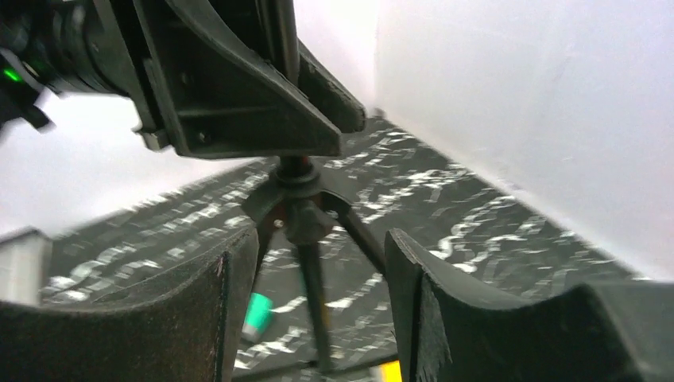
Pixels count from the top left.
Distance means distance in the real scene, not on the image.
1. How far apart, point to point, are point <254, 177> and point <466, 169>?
The distance separating point <254, 177> and point <466, 169> is roughly 0.409 metres.
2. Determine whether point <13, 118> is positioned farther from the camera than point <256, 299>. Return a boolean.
False
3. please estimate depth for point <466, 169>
The range from the camera to point <466, 169> is 0.659 metres.
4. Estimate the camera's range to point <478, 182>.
The estimated depth of point <478, 182> from the camera is 0.627 metres.
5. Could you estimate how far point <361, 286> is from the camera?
From where the picture was taken, point <361, 286> is about 0.471 metres away.
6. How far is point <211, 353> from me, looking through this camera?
Relative to the camera, point <211, 353> sits at a depth of 0.094 metres.
